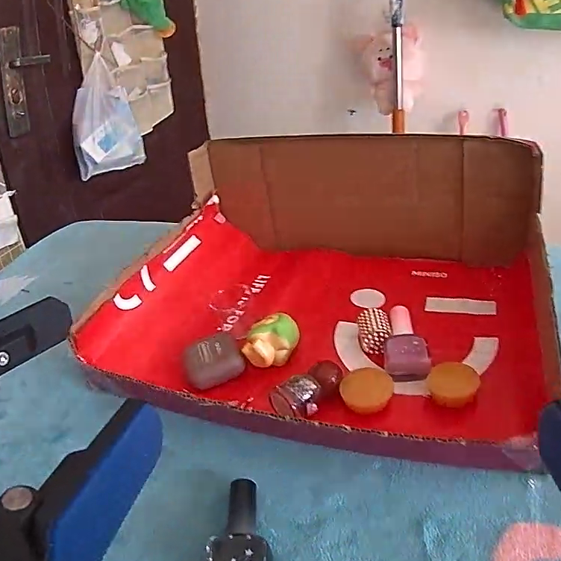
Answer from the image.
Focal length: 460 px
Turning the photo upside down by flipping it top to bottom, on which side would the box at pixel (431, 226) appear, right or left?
Right
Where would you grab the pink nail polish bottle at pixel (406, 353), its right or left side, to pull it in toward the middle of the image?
Left
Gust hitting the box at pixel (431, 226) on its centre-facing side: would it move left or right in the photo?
Right
